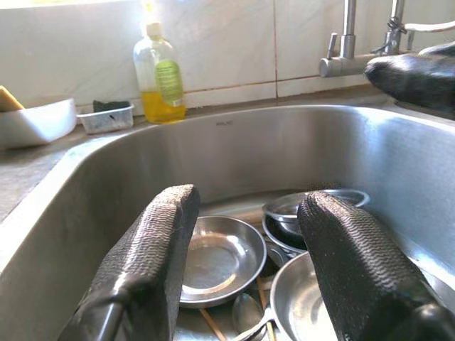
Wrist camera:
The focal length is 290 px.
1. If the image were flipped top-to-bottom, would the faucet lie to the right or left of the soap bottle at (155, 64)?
right
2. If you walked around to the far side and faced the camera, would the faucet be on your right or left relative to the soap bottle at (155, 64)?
left
